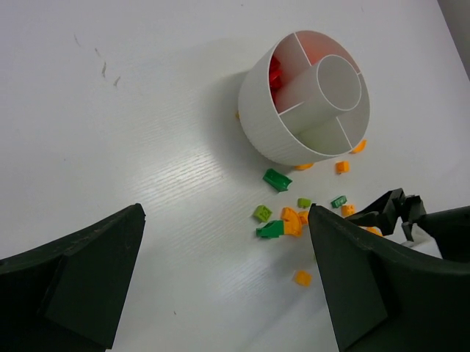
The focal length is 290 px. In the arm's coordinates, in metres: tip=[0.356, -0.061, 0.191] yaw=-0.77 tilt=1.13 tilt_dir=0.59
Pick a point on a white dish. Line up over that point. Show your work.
White dish: pixel (253, 117)
Spot straight below the gripper: (164, 226)
Offset right in the picture ≈ 0.085 m
Offset up in the picture ≈ 0.118 m
Picture right, in the arm's axes = (cos(yaw), sin(yaw)) = (cos(-0.77), sin(-0.77)) = (0.718, -0.696)
Picture up, in the arm's axes = (-sin(yaw), cos(yaw)) = (0.696, 0.718)
Move = offset right * picture right + offset up * picture up = 0.085 * (0.718, -0.696) + 0.118 * (0.696, 0.718) = (0.143, 0.026) m
New position = tip + move = (0.356, -0.061) + (0.143, 0.026) = (0.499, -0.035) m
Distance to move = sqrt(0.143^2 + 0.026^2) = 0.145 m
Lined up before moving (within 0.02 m)? 0.145 >= 0.02, so no
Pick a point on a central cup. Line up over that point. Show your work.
Central cup: pixel (337, 80)
Spot straight below the gripper: (164, 226)
Offset right in the picture ≈ 0.173 m
Offset up in the picture ≈ 0.164 m
Picture right, in the arm's axes = (cos(yaw), sin(yaw)) = (cos(-0.77), sin(-0.77)) = (0.718, -0.696)
Picture up, in the arm's axes = (-sin(yaw), cos(yaw)) = (0.696, 0.718)
Move = offset right * picture right + offset up * picture up = 0.173 * (0.718, -0.696) + 0.164 * (0.696, 0.718) = (0.238, -0.003) m
New position = tip + move = (0.356, -0.061) + (0.238, -0.003) = (0.594, -0.064) m
Distance to move = sqrt(0.238^2 + (-0.003)^2) = 0.238 m
Lined up before moving (within 0.02 m)? 0.238 >= 0.02, so no
